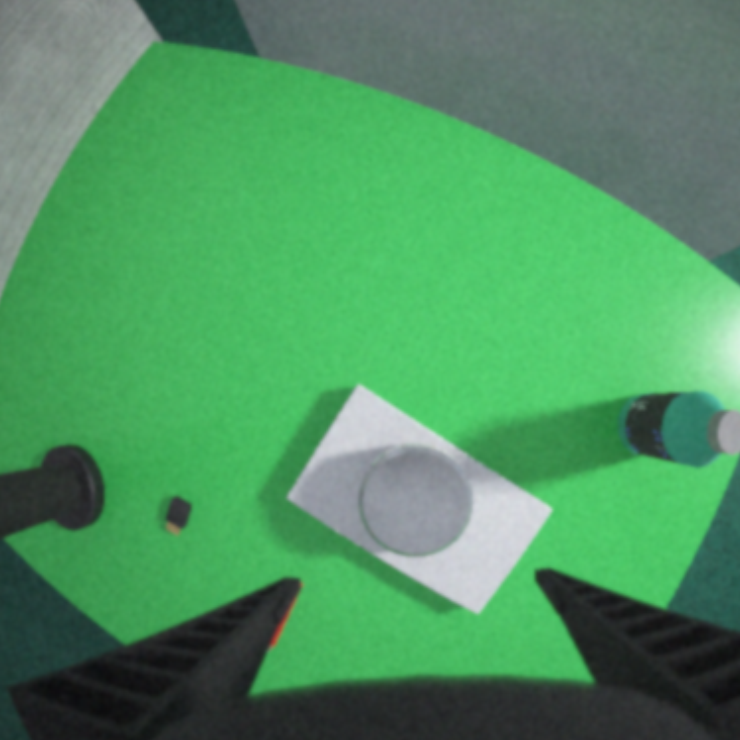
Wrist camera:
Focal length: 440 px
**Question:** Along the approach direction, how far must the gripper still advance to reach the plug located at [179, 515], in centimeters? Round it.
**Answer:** about 23 centimeters

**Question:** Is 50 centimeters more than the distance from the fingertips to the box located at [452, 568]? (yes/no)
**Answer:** yes

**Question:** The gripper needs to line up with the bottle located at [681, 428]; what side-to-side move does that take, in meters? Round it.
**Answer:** 0.19 meters right

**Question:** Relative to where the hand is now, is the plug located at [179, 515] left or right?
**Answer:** left

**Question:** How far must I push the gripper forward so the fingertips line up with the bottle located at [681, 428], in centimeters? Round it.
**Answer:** about 14 centimeters

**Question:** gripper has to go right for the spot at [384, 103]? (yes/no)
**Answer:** no

